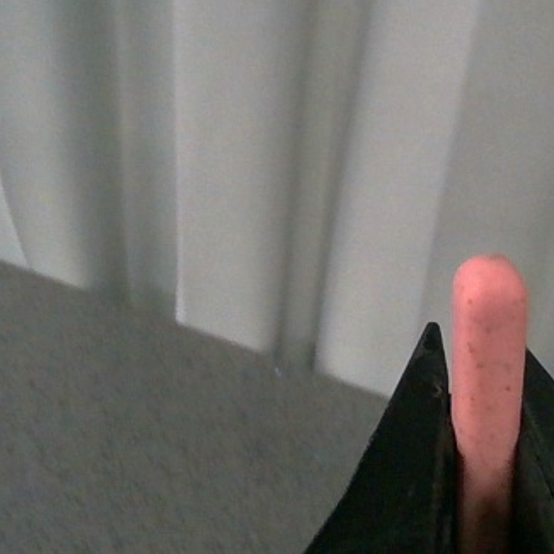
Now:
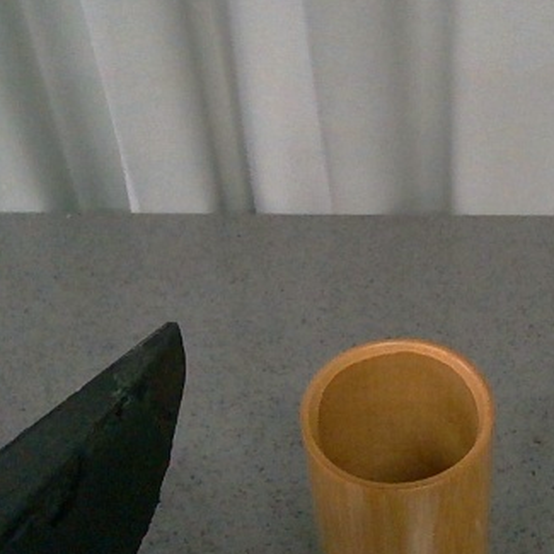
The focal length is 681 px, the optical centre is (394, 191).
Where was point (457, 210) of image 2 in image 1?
hidden
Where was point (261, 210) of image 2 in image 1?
[321, 362]
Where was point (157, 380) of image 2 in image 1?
on the gripper
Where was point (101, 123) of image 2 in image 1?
[167, 218]
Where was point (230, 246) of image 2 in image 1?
[270, 418]
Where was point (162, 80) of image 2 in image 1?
[246, 205]
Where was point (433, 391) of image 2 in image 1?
out of view
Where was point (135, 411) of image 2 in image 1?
on the gripper
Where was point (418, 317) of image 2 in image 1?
out of view
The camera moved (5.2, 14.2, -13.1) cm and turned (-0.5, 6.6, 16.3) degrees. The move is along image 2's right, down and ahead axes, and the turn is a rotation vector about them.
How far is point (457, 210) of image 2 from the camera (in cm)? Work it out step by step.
In image 1: hidden, so can't triangulate
Depth ≈ 67.5 cm
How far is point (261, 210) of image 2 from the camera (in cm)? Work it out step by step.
In image 1: (321, 362)
Lens distortion: small
With the camera's turn undone = (321, 362) rotated by (0.5, -6.6, -16.3) degrees = (293, 383)
Parallax in y = 383 - 210 = 173 px
Pixels from centre = 383 - 191 = 192 px
Depth = (focal length × move down - pixels from centre × move ahead) / parallax = (681 × 14.2 - 192 × (-13.1)) / 173 = (9670.2 - (-2515.2)) / 173 = 12185.4 / 173 = 70.4 cm
